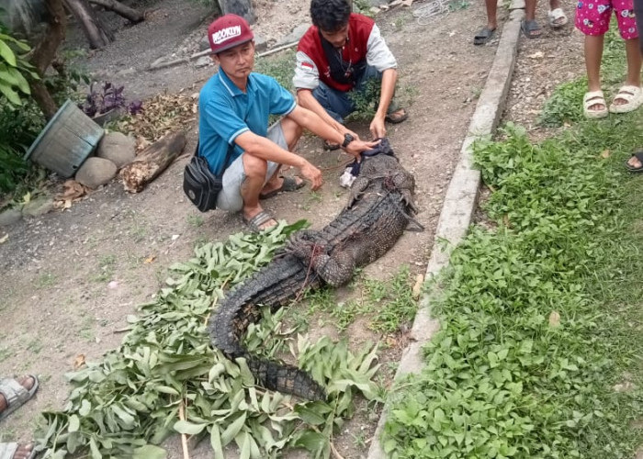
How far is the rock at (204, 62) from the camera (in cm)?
879.7
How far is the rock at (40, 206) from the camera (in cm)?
578.9
